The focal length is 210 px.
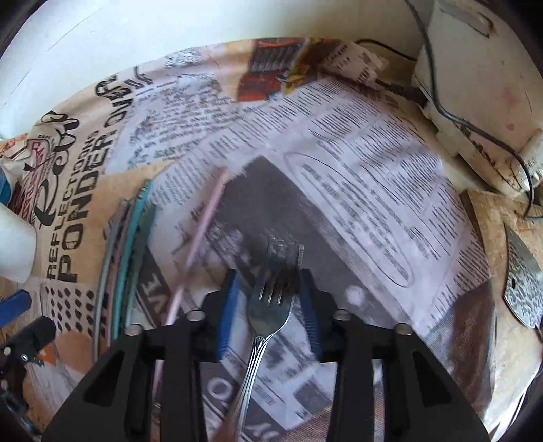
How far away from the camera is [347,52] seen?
0.181 meters

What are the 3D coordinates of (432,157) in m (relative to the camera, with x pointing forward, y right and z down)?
(0.160, 0.176, -0.071)

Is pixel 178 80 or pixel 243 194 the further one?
pixel 178 80

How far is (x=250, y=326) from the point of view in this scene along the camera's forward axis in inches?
4.54

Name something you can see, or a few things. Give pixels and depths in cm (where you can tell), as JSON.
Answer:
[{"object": "patterned metal blade", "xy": [524, 289]}, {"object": "silver fork", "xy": [267, 306], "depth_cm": 11.8}]

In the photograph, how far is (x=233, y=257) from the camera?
131 millimetres

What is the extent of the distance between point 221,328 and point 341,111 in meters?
0.218

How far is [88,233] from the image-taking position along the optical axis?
0.145m

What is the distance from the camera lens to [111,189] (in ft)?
0.531

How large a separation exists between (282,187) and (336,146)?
0.065 m

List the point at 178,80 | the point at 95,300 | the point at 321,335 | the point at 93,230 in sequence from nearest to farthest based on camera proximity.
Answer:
the point at 321,335, the point at 95,300, the point at 93,230, the point at 178,80

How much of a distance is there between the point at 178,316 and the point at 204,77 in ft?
0.932

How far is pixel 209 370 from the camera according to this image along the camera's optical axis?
4.12 inches

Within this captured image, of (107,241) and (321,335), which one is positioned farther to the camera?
(107,241)

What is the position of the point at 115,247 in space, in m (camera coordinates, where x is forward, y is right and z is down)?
(0.138, -0.121, 0.018)

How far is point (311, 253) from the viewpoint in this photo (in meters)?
0.131

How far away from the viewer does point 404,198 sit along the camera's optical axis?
0.145 metres
